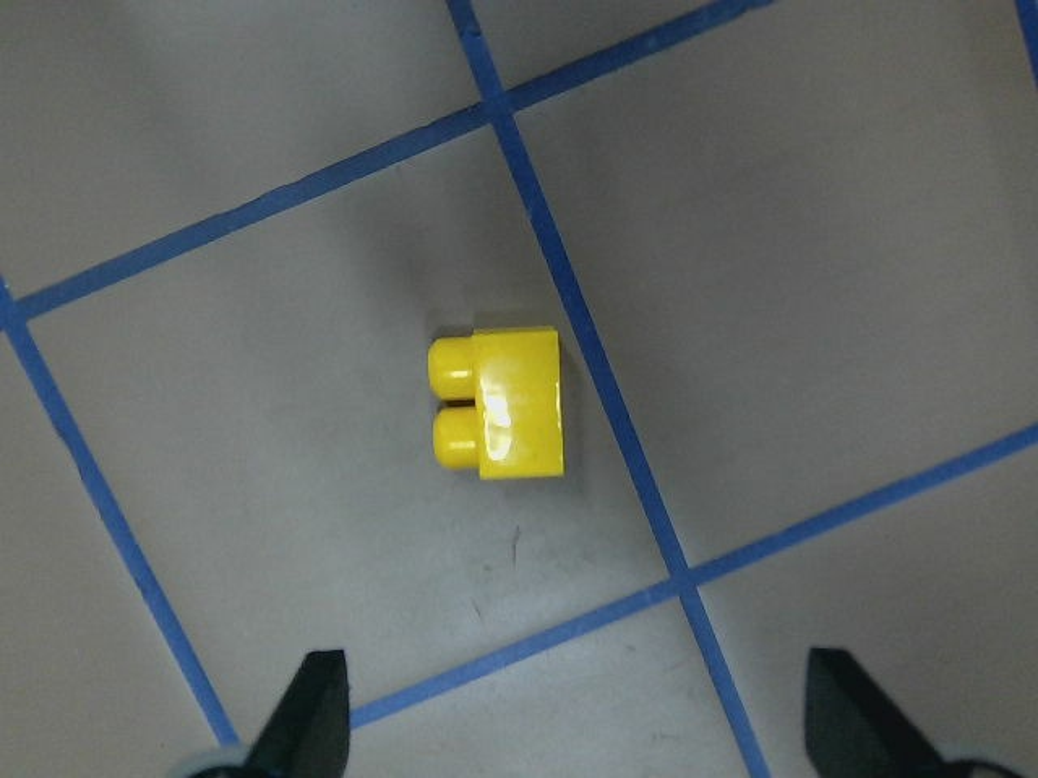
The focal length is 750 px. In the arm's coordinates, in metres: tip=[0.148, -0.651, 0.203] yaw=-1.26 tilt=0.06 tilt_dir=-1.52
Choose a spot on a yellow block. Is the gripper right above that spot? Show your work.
Yellow block: at (503, 371)
Spot straight below the gripper: (532, 476)
Error right in the picture ≈ -0.012 m
Error up in the picture ≈ 0.046 m
Picture right, in the arm's axes = (cos(yaw), sin(yaw)) = (cos(-1.26), sin(-1.26)) = (0.306, -0.952)
Picture up, in the arm's axes = (-sin(yaw), cos(yaw)) = (0.952, 0.306)
Move = error right * picture right + error up * picture up = -0.012 * (0.306, -0.952) + 0.046 * (0.952, 0.306) = (0.040, 0.026) m
Goal = tip + move = (0.148, -0.651) + (0.040, 0.026) = (0.188, -0.625) m
Length of the move = sqrt(0.040^2 + 0.026^2) = 0.048 m
Lined up (within 0.02 m)? 0.048 >= 0.02, so no
